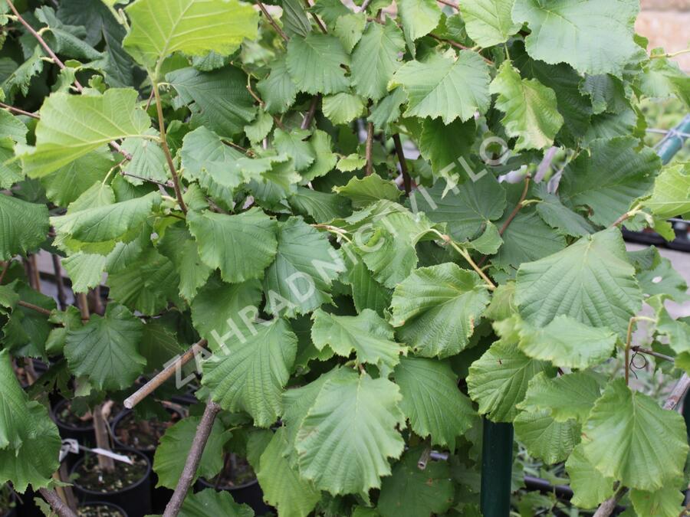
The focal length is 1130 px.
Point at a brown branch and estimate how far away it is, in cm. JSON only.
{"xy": [168, 150], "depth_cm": 116.0}
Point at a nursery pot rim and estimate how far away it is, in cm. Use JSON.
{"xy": [121, 489], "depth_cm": 197.9}
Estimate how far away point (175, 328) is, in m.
1.50
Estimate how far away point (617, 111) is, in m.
1.30
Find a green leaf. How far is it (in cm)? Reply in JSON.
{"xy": [80, 128], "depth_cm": 111.9}
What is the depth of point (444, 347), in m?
1.20
